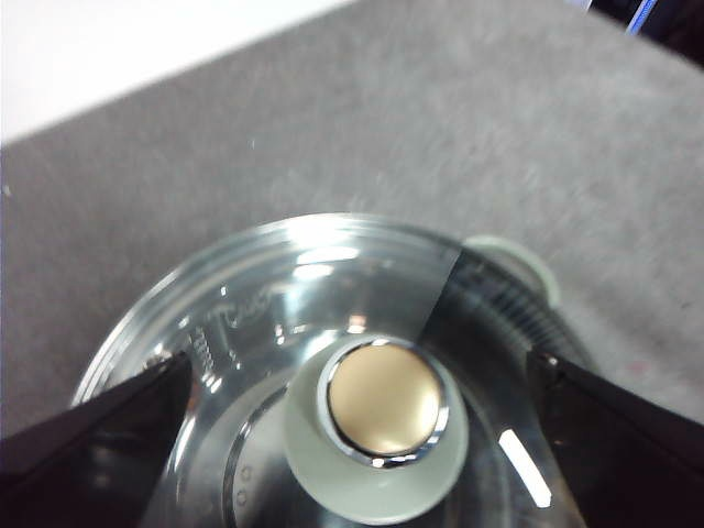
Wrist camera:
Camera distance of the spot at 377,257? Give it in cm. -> 28.9 cm
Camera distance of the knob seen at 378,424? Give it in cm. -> 17.0 cm
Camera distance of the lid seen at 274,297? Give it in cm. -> 27.6 cm
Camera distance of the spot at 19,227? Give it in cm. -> 42.4 cm
